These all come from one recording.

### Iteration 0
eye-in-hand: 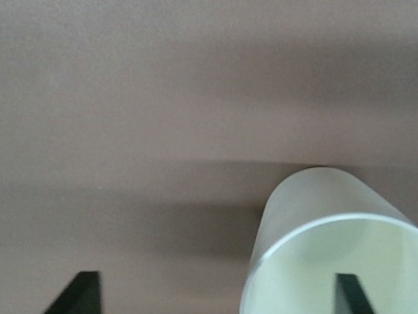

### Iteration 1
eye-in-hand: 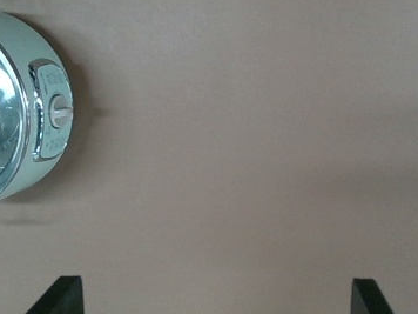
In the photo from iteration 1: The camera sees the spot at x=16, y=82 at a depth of 50.5 cm.
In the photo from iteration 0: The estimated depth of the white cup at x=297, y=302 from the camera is 21.1 cm.
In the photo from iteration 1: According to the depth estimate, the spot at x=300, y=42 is 58.6 cm from the camera.
